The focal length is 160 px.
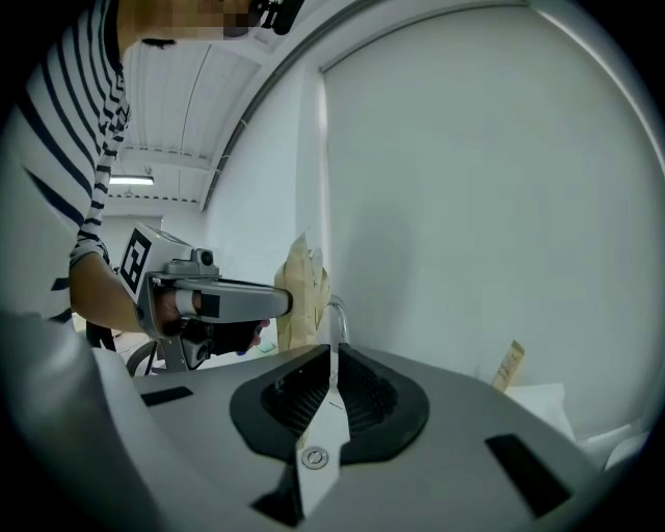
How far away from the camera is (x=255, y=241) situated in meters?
0.809

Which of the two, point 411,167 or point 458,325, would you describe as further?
point 411,167

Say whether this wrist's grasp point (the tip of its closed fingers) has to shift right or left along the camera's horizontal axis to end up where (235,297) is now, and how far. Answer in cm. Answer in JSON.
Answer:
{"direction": "left", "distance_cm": 7.1}

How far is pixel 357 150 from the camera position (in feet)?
1.832

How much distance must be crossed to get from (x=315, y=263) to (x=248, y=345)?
12.0cm

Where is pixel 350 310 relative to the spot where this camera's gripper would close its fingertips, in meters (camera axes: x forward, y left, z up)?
(0.477, -0.074, -0.117)

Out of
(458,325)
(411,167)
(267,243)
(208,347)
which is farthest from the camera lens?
(267,243)

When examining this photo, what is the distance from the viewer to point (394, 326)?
1.542ft

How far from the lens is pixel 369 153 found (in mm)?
526

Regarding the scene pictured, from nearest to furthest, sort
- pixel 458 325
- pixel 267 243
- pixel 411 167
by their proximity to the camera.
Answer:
pixel 458 325 < pixel 411 167 < pixel 267 243

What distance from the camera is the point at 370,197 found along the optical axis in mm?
529

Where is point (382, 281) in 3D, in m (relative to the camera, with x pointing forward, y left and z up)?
(0.501, -0.164, -0.051)

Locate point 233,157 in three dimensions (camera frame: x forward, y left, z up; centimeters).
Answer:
(143.5, 116.5, 126.4)

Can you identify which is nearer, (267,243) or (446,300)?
(446,300)

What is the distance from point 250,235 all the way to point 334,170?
58.8 centimetres

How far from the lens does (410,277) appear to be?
0.440 meters

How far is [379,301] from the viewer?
50.6 cm

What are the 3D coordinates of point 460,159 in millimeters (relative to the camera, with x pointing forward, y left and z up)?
(326, -369, 307)

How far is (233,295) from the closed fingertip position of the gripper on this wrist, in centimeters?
7.8

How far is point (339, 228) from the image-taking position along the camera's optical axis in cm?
62.4

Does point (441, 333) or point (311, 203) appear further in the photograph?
point (311, 203)

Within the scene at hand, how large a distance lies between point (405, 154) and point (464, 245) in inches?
13.81

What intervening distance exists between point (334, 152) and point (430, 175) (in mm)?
466

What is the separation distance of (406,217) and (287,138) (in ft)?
2.201

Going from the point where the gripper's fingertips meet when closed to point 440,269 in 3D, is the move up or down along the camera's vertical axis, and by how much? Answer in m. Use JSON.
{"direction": "up", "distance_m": 0.042}

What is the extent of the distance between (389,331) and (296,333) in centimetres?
44.2

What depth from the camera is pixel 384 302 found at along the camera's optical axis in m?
0.495
